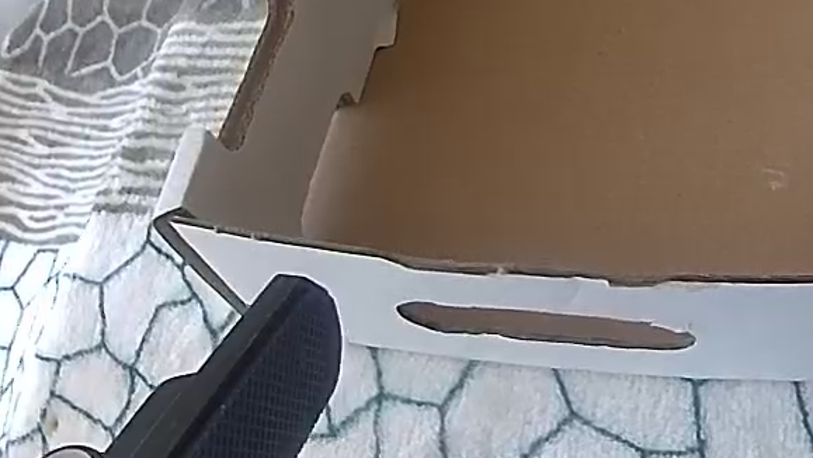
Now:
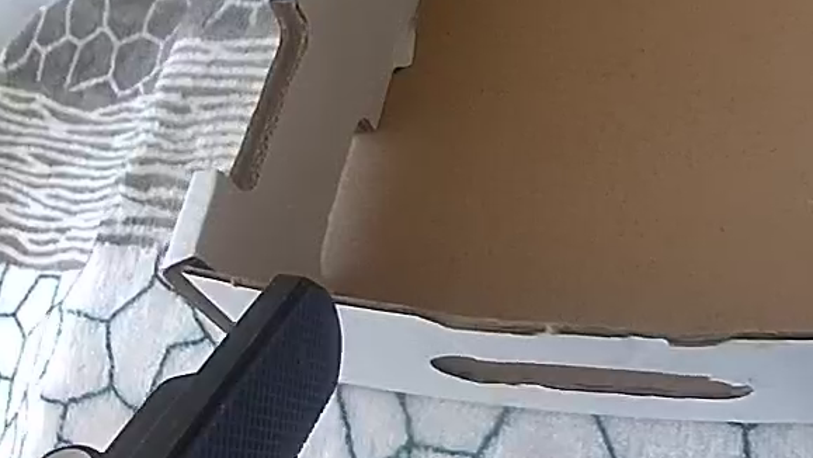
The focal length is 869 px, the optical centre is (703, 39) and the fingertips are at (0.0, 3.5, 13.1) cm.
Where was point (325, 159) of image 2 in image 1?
[308, 128]
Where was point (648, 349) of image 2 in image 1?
[591, 289]
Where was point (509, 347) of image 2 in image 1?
[465, 289]
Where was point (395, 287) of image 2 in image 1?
[365, 238]
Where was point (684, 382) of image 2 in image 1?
[630, 330]
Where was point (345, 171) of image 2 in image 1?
[327, 141]
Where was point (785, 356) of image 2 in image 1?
[722, 301]
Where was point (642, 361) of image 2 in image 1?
[586, 303]
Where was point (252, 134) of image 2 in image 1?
[240, 98]
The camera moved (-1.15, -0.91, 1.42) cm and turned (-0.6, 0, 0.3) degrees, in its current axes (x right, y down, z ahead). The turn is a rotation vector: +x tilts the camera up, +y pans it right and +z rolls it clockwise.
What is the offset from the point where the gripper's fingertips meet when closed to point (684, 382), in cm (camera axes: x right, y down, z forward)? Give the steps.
Match in image 1: (630, 330)
Lens distortion: too large to triangulate
Estimated depth ≈ 17.0 cm
Right of the camera ≈ -0.4 cm
Down from the camera ≈ 7.1 cm
From the fingertips = (right, down, depth) - fingertips = (-0.4, 7.1, 17.0) - (0.0, 3.5, 13.1) = (-0.4, 3.6, 3.9) cm
If I closed now, would that point be between the fingertips? no
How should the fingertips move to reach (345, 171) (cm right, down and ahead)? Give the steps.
Match in image 1: (327, 141)
Lens distortion: noticeable, but triangulation still works here
Corrected for the turn = (327, 141) rotated by (0.6, 0, -0.3) degrees = (328, 134)
Parallax in y = 134 - 171 = -37 px
Pixels from centre = 134 - 39 = 95 px
Depth = (focal length * move down - pixels from centre * move ahead) / parallax = (869 * (-0.91) - 95 * 1.42) / (-37) = (-790.79 - 134.9) / (-37) = -925.69 / (-37) = 25.0 cm
Right of the camera ≈ -11.0 cm
Down from the camera ≈ 4.1 cm
From the fingertips = (right, down, depth) - fingertips = (-11.0, 4.1, 25.0) - (0.0, 3.5, 13.1) = (-11.0, 0.6, 11.9) cm
If I closed now, would that point be between the fingertips? no
